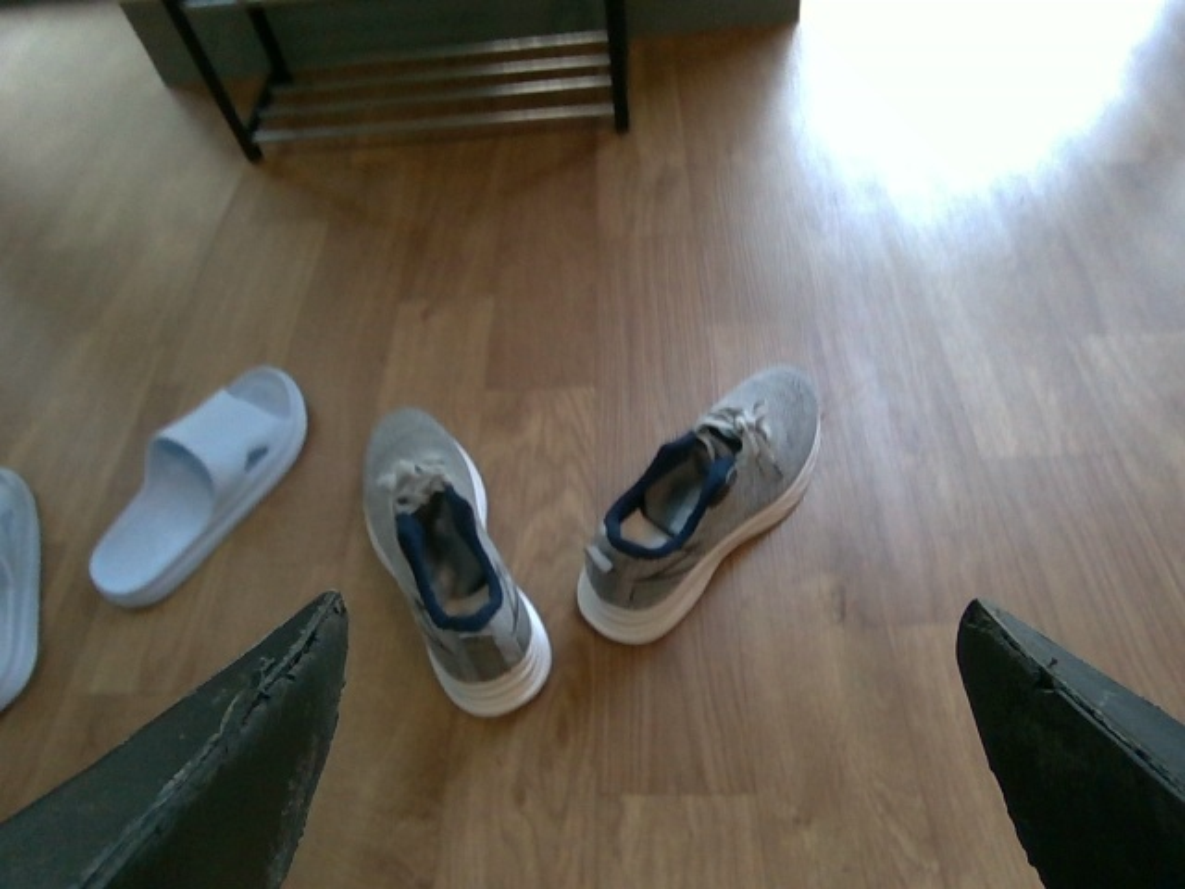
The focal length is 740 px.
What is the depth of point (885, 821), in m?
0.477
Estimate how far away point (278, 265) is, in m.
0.834
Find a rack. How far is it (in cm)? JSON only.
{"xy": [521, 82], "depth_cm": 101.4}
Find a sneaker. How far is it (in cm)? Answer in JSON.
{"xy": [717, 486], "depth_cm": 50.0}
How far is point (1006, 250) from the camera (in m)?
0.758
